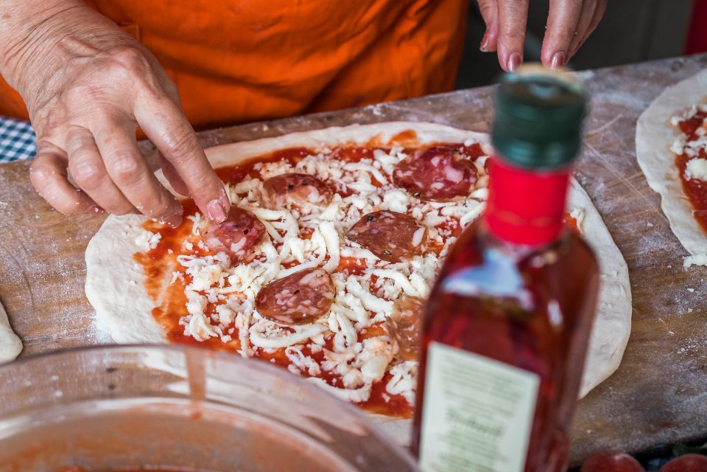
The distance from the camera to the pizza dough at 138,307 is 66.8 cm.
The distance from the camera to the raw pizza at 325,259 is 70.3 cm.
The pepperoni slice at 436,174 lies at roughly 75.6 cm from the camera.
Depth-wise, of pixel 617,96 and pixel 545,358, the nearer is pixel 545,358.
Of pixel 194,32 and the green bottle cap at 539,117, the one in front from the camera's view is the green bottle cap at 539,117.
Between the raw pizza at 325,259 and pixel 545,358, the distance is 27.8 cm.
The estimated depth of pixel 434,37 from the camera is 91.1 cm.
